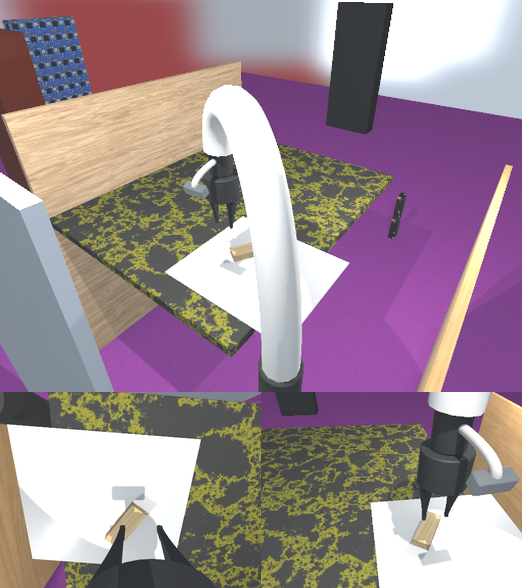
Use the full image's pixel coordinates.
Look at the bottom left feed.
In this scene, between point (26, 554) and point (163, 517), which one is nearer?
point (163, 517)

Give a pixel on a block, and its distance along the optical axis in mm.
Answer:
(128, 520), 288 mm

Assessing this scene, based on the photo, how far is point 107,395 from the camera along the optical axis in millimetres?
237

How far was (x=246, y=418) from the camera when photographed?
244mm

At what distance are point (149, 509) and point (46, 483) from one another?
0.241 metres

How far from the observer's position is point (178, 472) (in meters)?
0.274

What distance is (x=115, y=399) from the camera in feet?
0.784

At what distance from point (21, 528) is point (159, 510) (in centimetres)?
70.0

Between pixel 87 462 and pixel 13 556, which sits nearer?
pixel 87 462

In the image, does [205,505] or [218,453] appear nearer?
[218,453]

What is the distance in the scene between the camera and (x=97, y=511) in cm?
30.6

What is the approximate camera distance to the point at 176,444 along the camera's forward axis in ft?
0.847

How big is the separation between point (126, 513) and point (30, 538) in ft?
0.864

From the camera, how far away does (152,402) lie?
23.9 centimetres

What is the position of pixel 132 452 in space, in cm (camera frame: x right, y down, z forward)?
(0.5, -7.7, 26.4)

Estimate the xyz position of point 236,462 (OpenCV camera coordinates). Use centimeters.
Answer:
(22.0, -5.8, 26.8)

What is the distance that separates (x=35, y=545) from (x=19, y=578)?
1.728 feet

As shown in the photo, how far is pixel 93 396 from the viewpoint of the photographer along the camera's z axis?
0.239 metres
